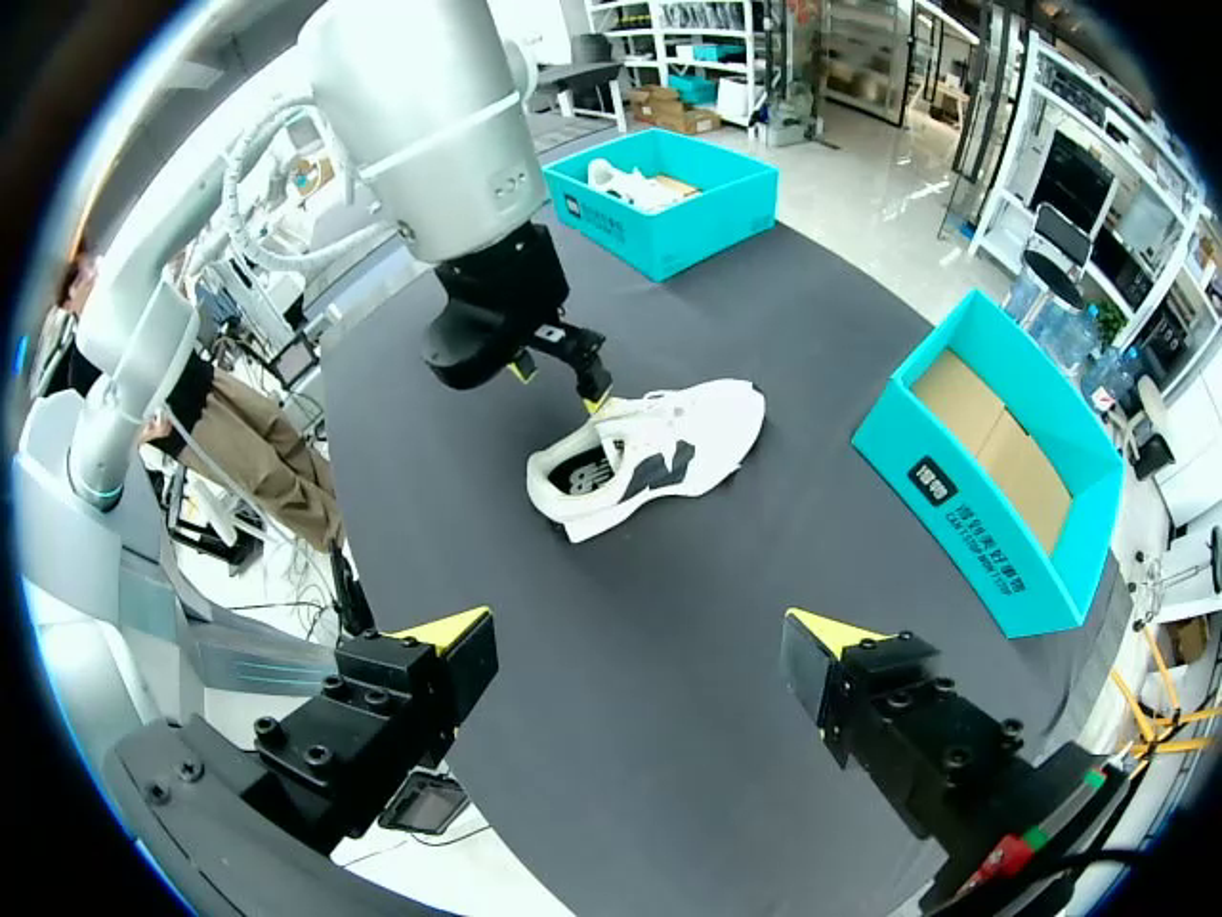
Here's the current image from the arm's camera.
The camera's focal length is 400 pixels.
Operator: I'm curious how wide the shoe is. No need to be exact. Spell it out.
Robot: twelve centimetres
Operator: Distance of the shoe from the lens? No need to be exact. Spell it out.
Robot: forty-one centimetres
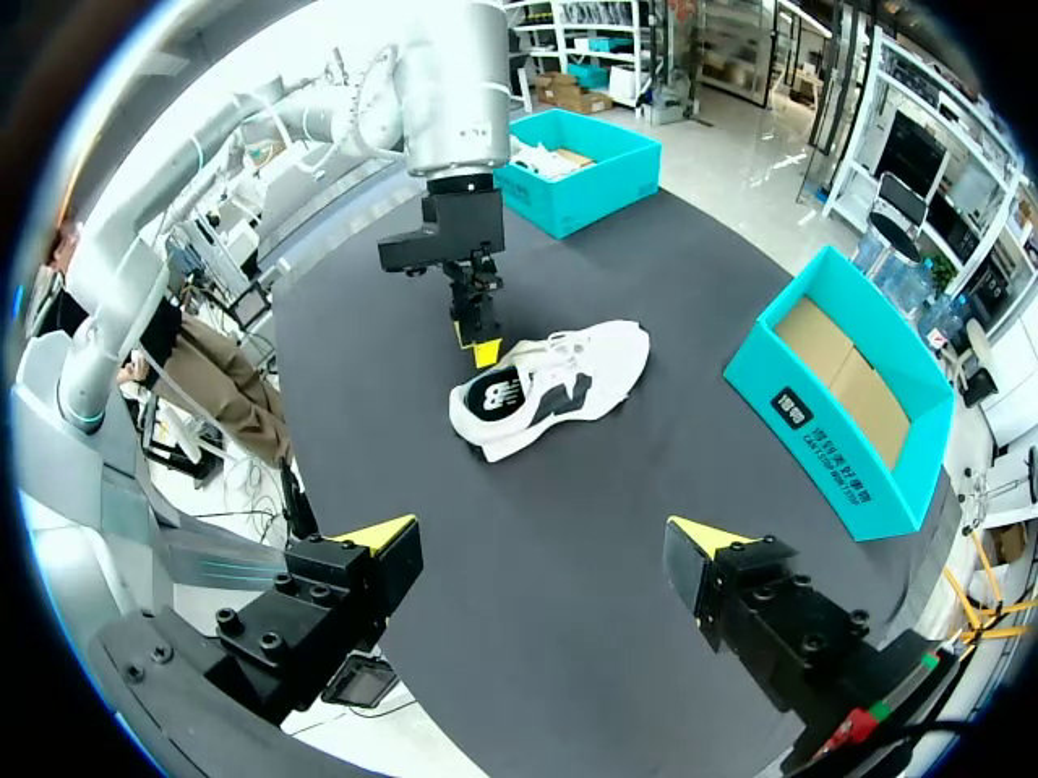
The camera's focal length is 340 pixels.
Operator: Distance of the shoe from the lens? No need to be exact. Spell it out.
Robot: forty centimetres
